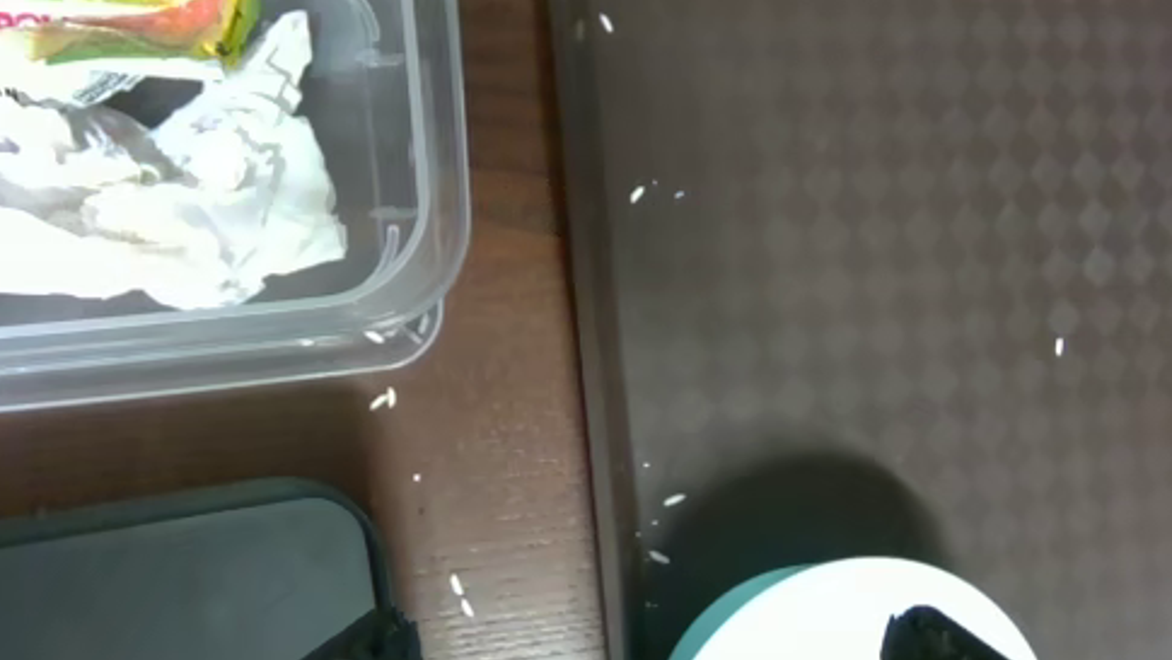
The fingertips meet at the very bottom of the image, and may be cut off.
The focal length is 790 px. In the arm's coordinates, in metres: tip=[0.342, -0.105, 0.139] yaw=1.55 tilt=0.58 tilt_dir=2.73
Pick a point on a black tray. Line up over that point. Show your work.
Black tray: at (112, 637)
Going straight down, the gripper lands at: (526, 516)
Offset right in the picture ≈ -0.111 m
Offset up in the picture ≈ -0.031 m
Picture right, in the arm's axes = (cos(yaw), sin(yaw)) = (cos(1.55), sin(1.55)) = (0.021, 1.000)
Picture up, in the arm's axes = (-sin(yaw), cos(yaw)) = (-1.000, 0.021)
Move = offset right * picture right + offset up * picture up = -0.111 * (0.021, 1.000) + (-0.031) * (-1.000, 0.021) = (0.029, -0.112) m
New position = tip + move = (0.342, -0.105) + (0.029, -0.112) = (0.371, -0.217) m
Distance to move = sqrt(0.029^2 + (-0.112)^2) = 0.116 m
Lined up already (within 0.02 m)? 0.116 >= 0.02, so no
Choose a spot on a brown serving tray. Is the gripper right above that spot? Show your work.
Brown serving tray: at (960, 223)
Going straight down, the gripper lands at: (526, 516)
Offset right in the picture ≈ 0.149 m
Offset up in the picture ≈ 0.100 m
Picture right, in the arm's axes = (cos(yaw), sin(yaw)) = (cos(1.55), sin(1.55)) = (0.021, 1.000)
Picture up, in the arm's axes = (-sin(yaw), cos(yaw)) = (-1.000, 0.021)
Move = offset right * picture right + offset up * picture up = 0.149 * (0.021, 1.000) + 0.100 * (-1.000, 0.021) = (-0.097, 0.151) m
New position = tip + move = (0.342, -0.105) + (-0.097, 0.151) = (0.245, 0.046) m
Distance to move = sqrt((-0.097)^2 + 0.151^2) = 0.179 m
Lined up (within 0.02 m)? 0.179 >= 0.02, so no
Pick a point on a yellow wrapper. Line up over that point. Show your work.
Yellow wrapper: at (112, 6)
Going straight down, the gripper lands at: (526, 516)
Offset right in the picture ≈ -0.110 m
Offset up in the picture ≈ 0.131 m
Picture right, in the arm's axes = (cos(yaw), sin(yaw)) = (cos(1.55), sin(1.55)) = (0.021, 1.000)
Picture up, in the arm's axes = (-sin(yaw), cos(yaw)) = (-1.000, 0.021)
Move = offset right * picture right + offset up * picture up = -0.110 * (0.021, 1.000) + 0.131 * (-1.000, 0.021) = (-0.133, -0.107) m
New position = tip + move = (0.342, -0.105) + (-0.133, -0.107) = (0.209, -0.212) m
Distance to move = sqrt((-0.133)^2 + (-0.107)^2) = 0.171 m
Lined up already (within 0.02 m)? 0.171 >= 0.02, so no
